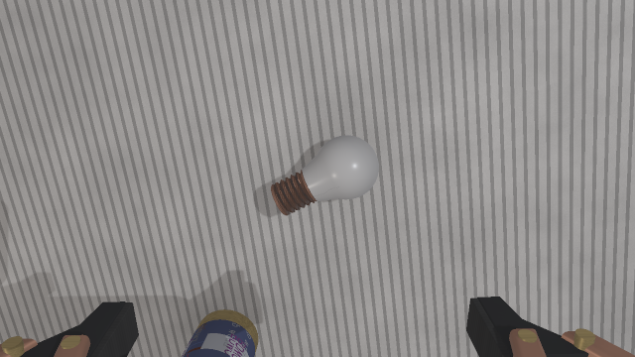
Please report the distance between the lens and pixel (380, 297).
35.2 centimeters.
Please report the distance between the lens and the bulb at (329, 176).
28.6 centimeters.
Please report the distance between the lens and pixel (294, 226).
34.1 centimeters.
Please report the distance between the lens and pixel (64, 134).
33.2 centimeters.
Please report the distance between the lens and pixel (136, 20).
30.9 centimeters.
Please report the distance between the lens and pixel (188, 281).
35.7 centimeters.
